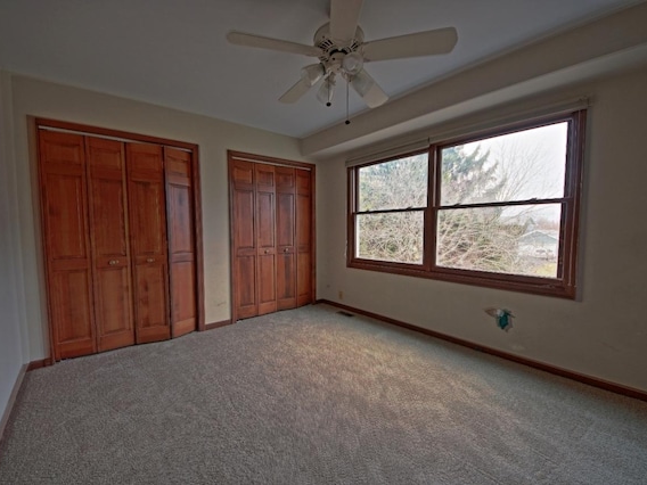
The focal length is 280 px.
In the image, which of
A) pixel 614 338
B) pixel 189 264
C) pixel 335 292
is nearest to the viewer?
pixel 614 338

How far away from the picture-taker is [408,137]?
332 cm

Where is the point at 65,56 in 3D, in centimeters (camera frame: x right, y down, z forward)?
(-197, -141, 211)

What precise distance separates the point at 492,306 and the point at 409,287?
0.90 m

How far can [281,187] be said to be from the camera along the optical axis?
4101mm

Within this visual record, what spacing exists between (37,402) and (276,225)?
9.38 feet

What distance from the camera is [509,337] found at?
105 inches

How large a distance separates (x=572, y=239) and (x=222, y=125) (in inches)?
147

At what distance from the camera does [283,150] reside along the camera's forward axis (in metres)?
4.05

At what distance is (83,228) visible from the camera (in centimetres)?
265

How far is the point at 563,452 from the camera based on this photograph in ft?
5.20

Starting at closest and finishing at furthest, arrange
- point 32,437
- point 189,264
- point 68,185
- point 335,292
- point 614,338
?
point 32,437
point 614,338
point 68,185
point 189,264
point 335,292

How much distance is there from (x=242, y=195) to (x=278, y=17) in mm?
2239

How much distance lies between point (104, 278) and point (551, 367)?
13.7 feet

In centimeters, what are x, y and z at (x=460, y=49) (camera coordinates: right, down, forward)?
(102, -143, 213)

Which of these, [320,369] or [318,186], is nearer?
[320,369]

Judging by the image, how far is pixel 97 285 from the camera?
8.98ft

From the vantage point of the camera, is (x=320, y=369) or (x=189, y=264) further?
(x=189, y=264)

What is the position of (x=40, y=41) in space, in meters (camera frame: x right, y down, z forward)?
(-1.99, -1.41, 1.94)

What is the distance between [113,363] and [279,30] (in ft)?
10.1

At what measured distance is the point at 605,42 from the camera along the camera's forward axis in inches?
71.9

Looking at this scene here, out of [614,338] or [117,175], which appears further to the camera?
[117,175]

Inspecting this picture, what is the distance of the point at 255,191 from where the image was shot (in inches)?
151
